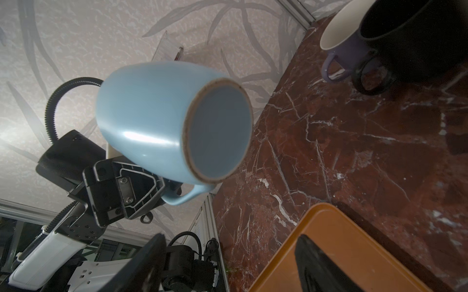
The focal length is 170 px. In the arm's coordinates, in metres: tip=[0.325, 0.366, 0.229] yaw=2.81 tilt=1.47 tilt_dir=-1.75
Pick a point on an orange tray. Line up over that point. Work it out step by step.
Orange tray: at (371, 267)
Where the gripper would land: below the image
Gap right in the image ≈ -0.012 m
Gap up in the image ≈ 0.029 m
Image right, in the arm's axes = (cos(yaw), sin(yaw)) = (cos(2.81), sin(2.81)) = (-0.946, 0.326)
Image up, in the arm's axes = (-sin(yaw), cos(yaw)) = (-0.326, -0.946)
Move = gap right · image right + gap up · image up = -0.012 · (-0.946, 0.326) + 0.029 · (-0.326, -0.946) = (0.002, -0.031) m
Target = tip + move = (0.325, 0.366) + (0.002, -0.031) = (0.327, 0.335) m
Length of the move = √(0.002² + (-0.031)²) = 0.031 m
Lined up to begin with (within 0.02 m)? 0.031 ≥ 0.02, so no
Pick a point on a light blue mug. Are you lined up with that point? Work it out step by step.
Light blue mug: at (174, 118)
Where the gripper would land: below the image
Gap right in the image ≈ 0.038 m
Gap up in the image ≈ 0.026 m
Image right, in the arm's axes = (cos(yaw), sin(yaw)) = (cos(2.81), sin(2.81)) = (-0.946, 0.326)
Image up, in the arm's axes = (-sin(yaw), cos(yaw)) = (-0.326, -0.946)
Move = gap right · image right + gap up · image up = 0.038 · (-0.946, 0.326) + 0.026 · (-0.326, -0.946) = (-0.044, -0.012) m
Target = tip + move = (0.325, 0.366) + (-0.044, -0.012) = (0.281, 0.354) m
Length of the move = √((-0.044)² + (-0.012)²) = 0.046 m
Lined up (within 0.02 m)? 0.046 ≥ 0.02, so no
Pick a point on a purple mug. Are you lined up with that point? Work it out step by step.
Purple mug: at (346, 49)
Where the gripper would land: below the image
Gap right in the image ≈ 0.156 m
Gap up in the image ≈ 0.264 m
Image right, in the arm's axes = (cos(yaw), sin(yaw)) = (cos(2.81), sin(2.81)) = (-0.946, 0.326)
Image up, in the arm's axes = (-sin(yaw), cos(yaw)) = (-0.326, -0.946)
Move = gap right · image right + gap up · image up = 0.156 · (-0.946, 0.326) + 0.264 · (-0.326, -0.946) = (-0.234, -0.199) m
Target = tip + move = (0.325, 0.366) + (-0.234, -0.199) = (0.091, 0.167) m
Length of the move = √((-0.234)² + (-0.199)²) = 0.307 m
Lined up (within 0.02 m)? 0.307 ≥ 0.02, so no
